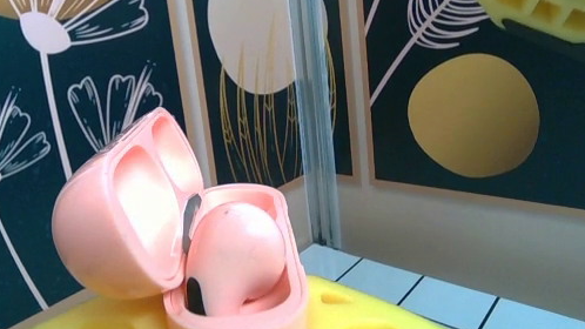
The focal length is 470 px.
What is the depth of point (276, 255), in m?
0.07
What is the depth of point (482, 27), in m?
0.62
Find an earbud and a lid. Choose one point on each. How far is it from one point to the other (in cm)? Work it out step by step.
Earbud: pixel (237, 252), depth: about 6.7 cm
Lid: pixel (120, 210), depth: about 6.3 cm
Offset in the image plane: about 1.7 cm
Depth offset = 6.7 - 6.3 = 0.4 cm
Distance = sqrt(offset in the image plane^2 + depth offset^2) = sqrt(1.7^2 + 0.4^2) = 1.7 cm
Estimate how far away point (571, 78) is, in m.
0.56
